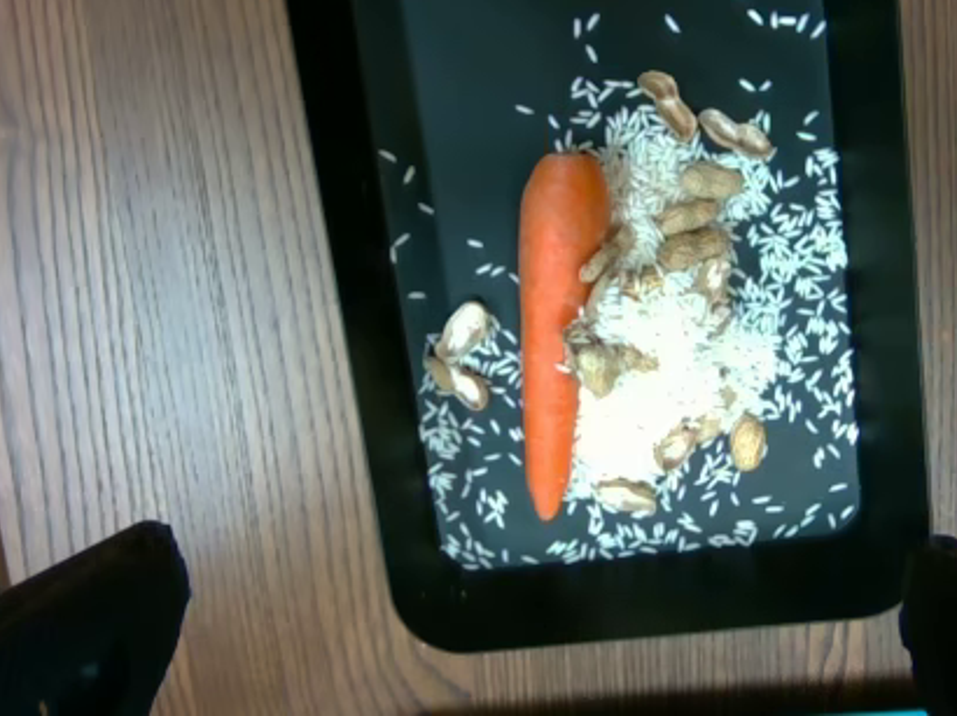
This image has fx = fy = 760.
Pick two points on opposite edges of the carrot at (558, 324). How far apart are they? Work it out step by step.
Real span ≈ 13.7 cm
Endpoints: (549, 519), (567, 155)
Apparent span = √((567 − 549)² + (519 − 155)²) = 364 px
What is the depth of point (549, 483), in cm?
28.5
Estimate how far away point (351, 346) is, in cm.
28.6
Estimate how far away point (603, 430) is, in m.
0.28
